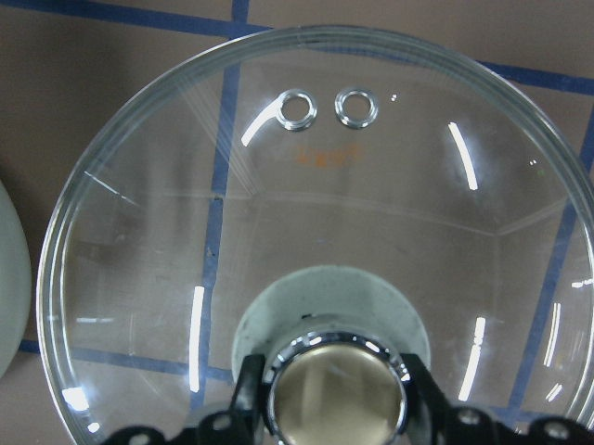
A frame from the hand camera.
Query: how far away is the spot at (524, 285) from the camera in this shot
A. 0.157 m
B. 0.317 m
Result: B
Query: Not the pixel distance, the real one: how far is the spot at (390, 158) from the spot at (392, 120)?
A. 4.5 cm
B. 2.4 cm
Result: B
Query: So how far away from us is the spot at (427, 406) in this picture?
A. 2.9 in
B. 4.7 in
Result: B
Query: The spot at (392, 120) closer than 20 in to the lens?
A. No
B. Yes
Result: B
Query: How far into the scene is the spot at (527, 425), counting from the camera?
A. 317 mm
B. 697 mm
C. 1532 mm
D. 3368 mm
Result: A
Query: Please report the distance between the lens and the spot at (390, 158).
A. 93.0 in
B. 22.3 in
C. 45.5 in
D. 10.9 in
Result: D
